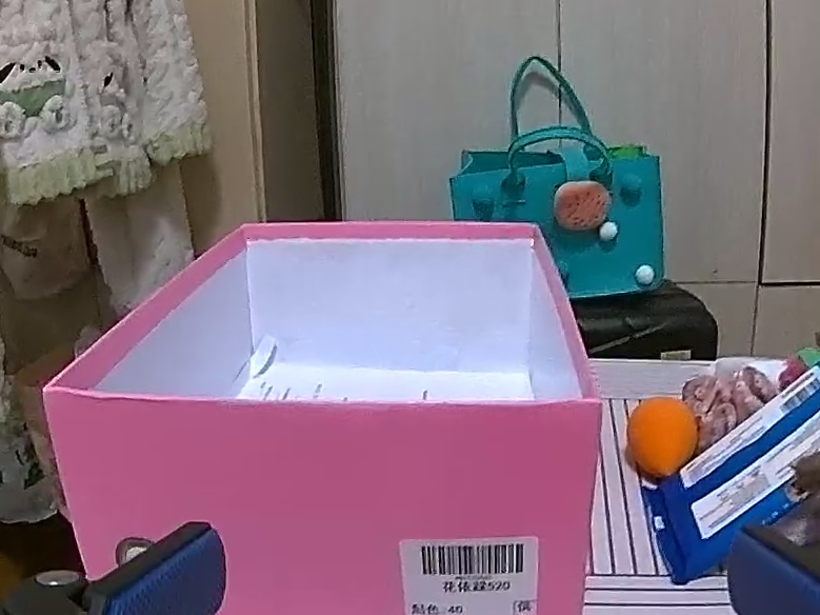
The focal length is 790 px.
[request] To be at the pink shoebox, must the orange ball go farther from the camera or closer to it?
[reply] closer
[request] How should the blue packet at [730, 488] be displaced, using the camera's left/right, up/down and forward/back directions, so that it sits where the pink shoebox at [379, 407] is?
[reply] 155 mm to the left; 48 mm up; 97 mm back
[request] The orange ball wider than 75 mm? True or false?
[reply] false
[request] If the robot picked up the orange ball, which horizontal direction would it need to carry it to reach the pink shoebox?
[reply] left
